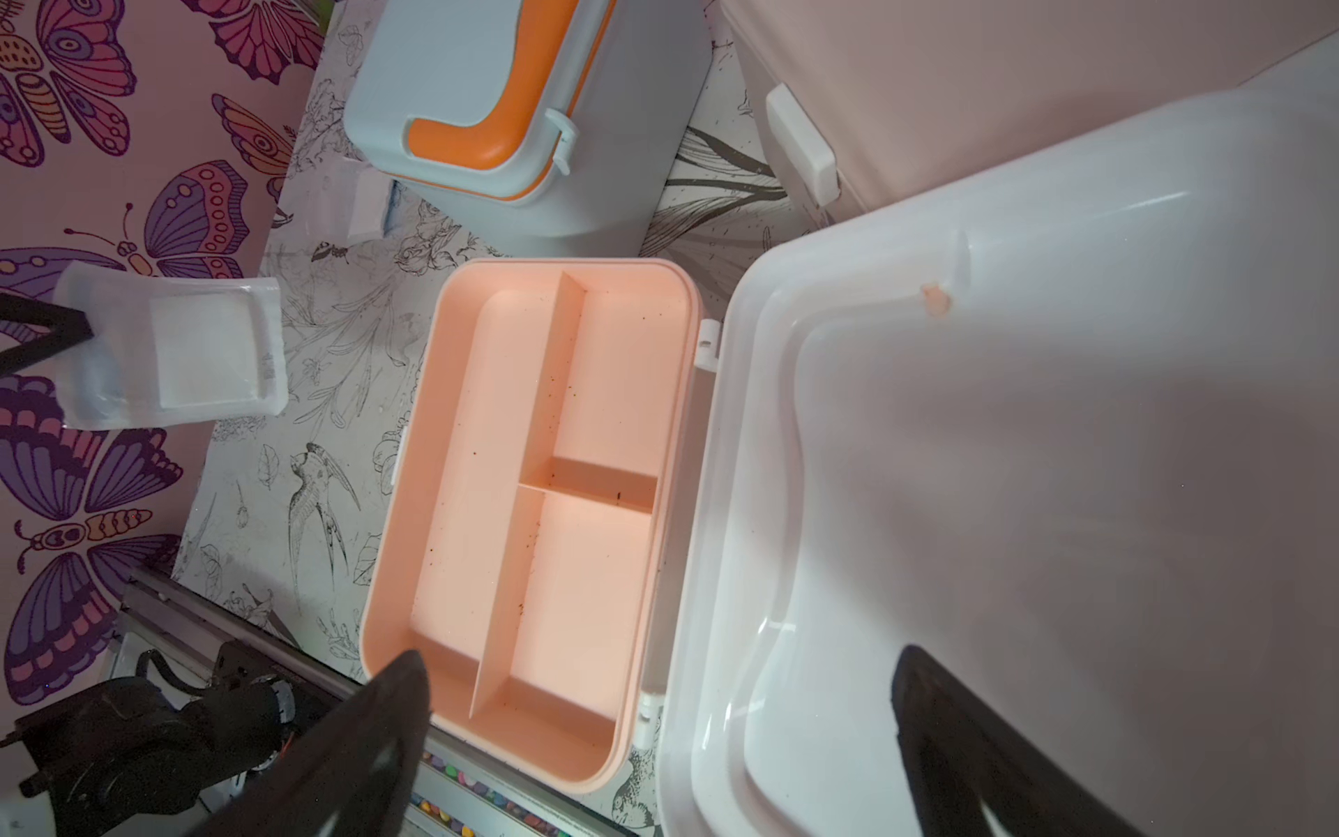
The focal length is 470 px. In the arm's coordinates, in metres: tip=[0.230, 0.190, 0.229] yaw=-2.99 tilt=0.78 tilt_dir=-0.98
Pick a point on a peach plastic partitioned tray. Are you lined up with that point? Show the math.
Peach plastic partitioned tray: pixel (513, 582)
Going straight down, the gripper lands at: (758, 606)
Gap right in the image ~ -0.121 m
Gap up in the image ~ 0.003 m
Image right, in the arm's axes = (cos(yaw), sin(yaw)) = (cos(-2.99), sin(-2.99)) = (-0.989, -0.151)
Image up, in the arm's axes = (-sin(yaw), cos(yaw)) = (0.151, -0.989)
Move = gap right * image right + gap up * image up = -0.121 * (-0.989, -0.151) + 0.003 * (0.151, -0.989) = (0.120, 0.015) m
New position = tip + move = (0.230, 0.190) + (0.120, 0.015) = (0.350, 0.205) m
Distance to move = sqrt(0.120**2 + 0.015**2) = 0.121 m
Lined up (within 0.02 m)? 0.121 >= 0.02, so no
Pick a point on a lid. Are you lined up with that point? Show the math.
Lid: pixel (987, 338)
Going straight down, the gripper lands at: (758, 606)
Gap right in the image ~ 0.080 m
Gap up in the image ~ 0.082 m
Image right, in the arm's axes = (cos(yaw), sin(yaw)) = (cos(-2.99), sin(-2.99)) = (-0.989, -0.151)
Image up, in the arm's axes = (-sin(yaw), cos(yaw)) = (0.151, -0.989)
Move = gap right * image right + gap up * image up = 0.080 * (-0.989, -0.151) + 0.082 * (0.151, -0.989) = (-0.067, -0.093) m
New position = tip + move = (0.230, 0.190) + (-0.067, -0.093) = (0.163, 0.097) m
Distance to move = sqrt((-0.067)**2 + (-0.093)**2) = 0.115 m
Lined up (within 0.02 m)? 0.115 >= 0.02, so no
